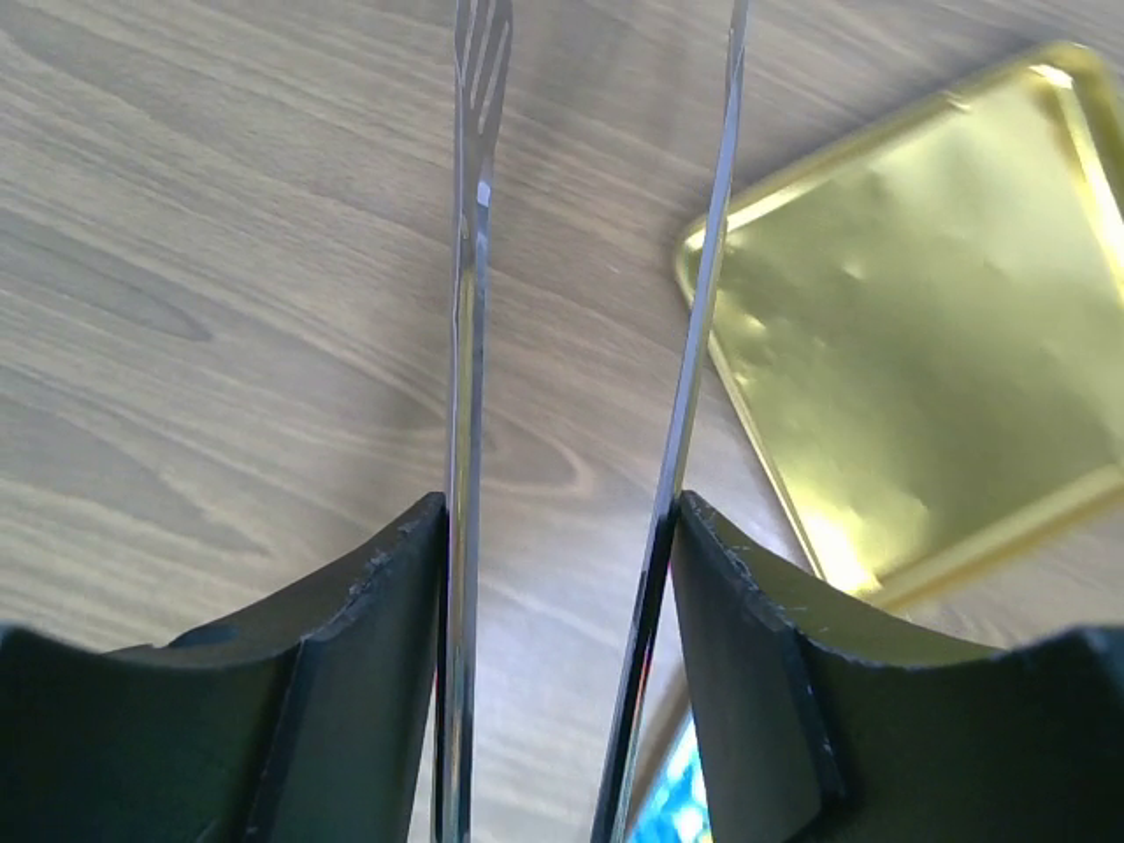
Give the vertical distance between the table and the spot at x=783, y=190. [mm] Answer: 0 mm.
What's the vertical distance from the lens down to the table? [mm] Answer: 271 mm.
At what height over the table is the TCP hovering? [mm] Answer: 125 mm.
